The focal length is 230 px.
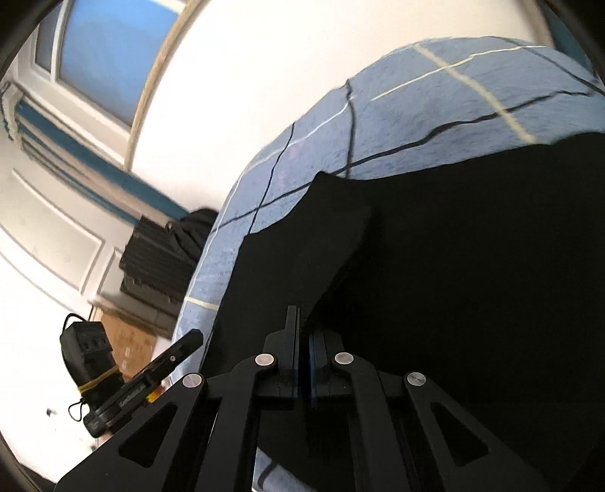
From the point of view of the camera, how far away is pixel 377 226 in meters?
0.145

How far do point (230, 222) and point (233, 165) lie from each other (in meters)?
0.555

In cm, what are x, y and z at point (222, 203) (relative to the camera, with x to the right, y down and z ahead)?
(-38.7, -25.6, 110.7)

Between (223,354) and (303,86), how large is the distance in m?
0.627

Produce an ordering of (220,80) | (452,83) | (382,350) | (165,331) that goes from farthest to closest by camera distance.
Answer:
1. (165,331)
2. (220,80)
3. (452,83)
4. (382,350)

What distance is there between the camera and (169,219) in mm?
1181

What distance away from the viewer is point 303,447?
10.6 cm

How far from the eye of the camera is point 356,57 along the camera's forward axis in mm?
397

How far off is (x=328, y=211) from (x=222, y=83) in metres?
0.634

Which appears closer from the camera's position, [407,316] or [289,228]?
[407,316]

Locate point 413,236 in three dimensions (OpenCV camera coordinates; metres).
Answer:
(0.066, -0.010, 0.125)

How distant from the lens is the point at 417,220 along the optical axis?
12.6 centimetres

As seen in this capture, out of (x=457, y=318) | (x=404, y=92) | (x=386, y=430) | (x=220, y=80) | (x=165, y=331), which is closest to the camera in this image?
(x=386, y=430)

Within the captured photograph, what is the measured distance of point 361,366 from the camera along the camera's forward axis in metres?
0.073

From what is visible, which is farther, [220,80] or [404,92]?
[220,80]

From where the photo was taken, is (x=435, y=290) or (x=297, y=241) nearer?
(x=435, y=290)

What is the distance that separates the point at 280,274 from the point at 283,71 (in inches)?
22.27

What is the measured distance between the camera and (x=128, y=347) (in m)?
1.011

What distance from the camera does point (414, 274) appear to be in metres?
0.116

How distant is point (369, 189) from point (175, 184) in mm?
1169

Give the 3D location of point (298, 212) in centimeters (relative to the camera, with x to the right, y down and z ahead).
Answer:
(-0.1, -4.0, 22.2)

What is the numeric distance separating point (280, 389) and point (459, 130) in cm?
21.0

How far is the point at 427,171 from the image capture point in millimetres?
134
